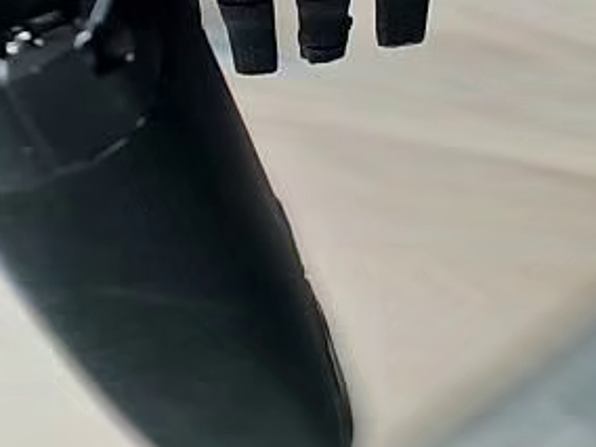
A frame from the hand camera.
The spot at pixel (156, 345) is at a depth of 0.07 m.
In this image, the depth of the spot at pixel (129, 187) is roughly 0.06 m.
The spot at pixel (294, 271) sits 0.08 m from the camera.
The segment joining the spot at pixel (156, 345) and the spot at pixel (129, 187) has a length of 0.02 m.
